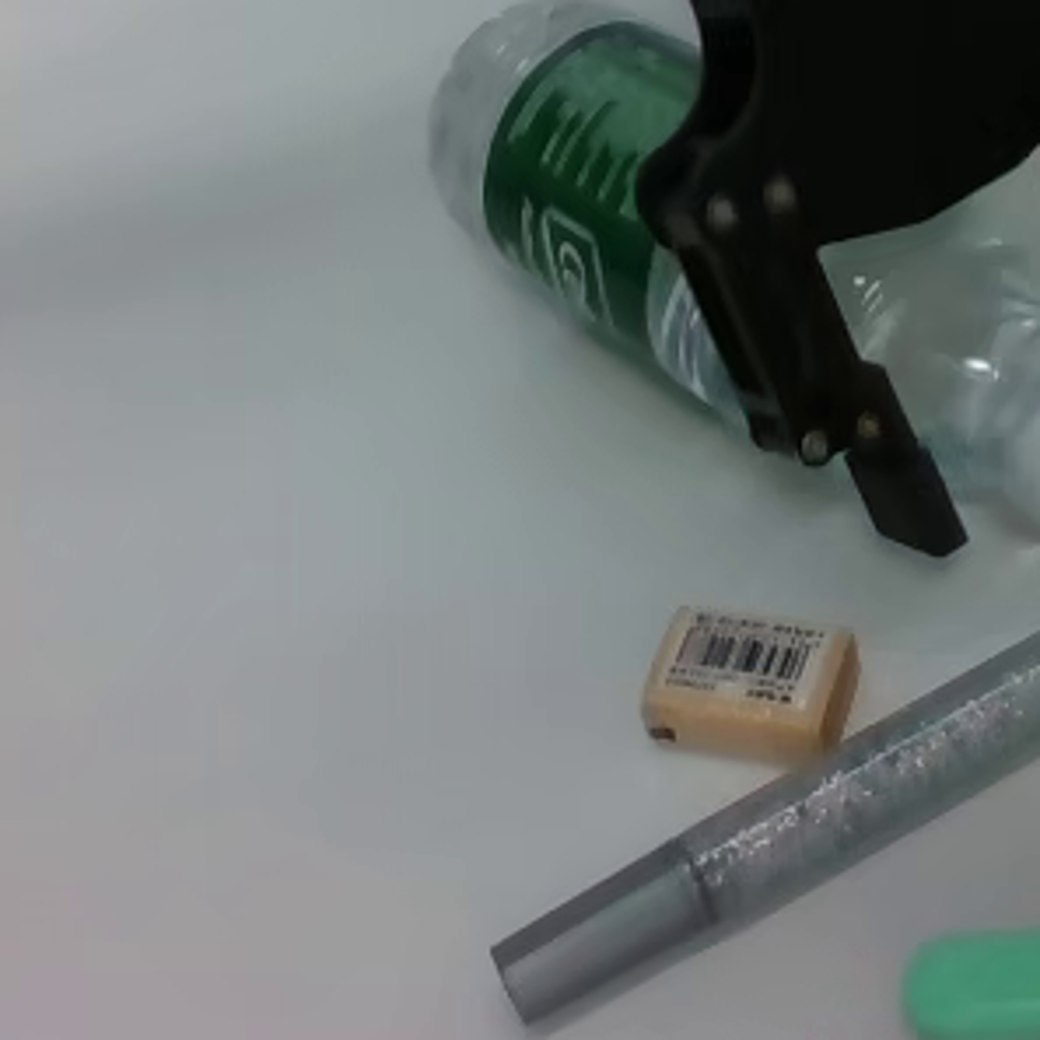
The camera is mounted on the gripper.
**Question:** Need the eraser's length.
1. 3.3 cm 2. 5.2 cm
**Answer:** 1.

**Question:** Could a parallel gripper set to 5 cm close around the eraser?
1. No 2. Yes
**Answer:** 2.

